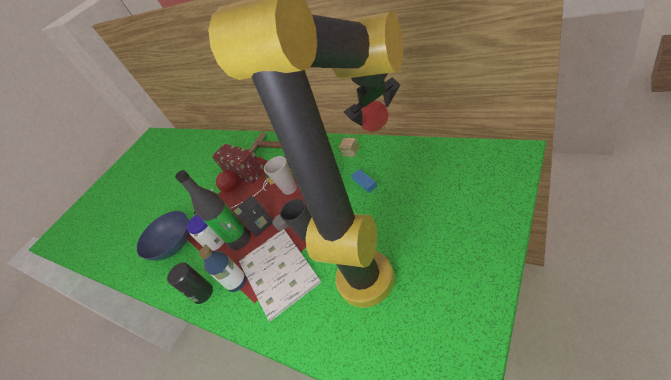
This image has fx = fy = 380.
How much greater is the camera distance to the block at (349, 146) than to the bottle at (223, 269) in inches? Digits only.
9.6
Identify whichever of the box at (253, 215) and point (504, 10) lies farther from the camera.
box at (253, 215)
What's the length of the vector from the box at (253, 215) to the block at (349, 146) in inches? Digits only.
14.8
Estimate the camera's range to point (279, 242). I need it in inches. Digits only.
43.3
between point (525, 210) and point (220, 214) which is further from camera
point (220, 214)
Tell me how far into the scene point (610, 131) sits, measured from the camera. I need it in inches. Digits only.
71.7
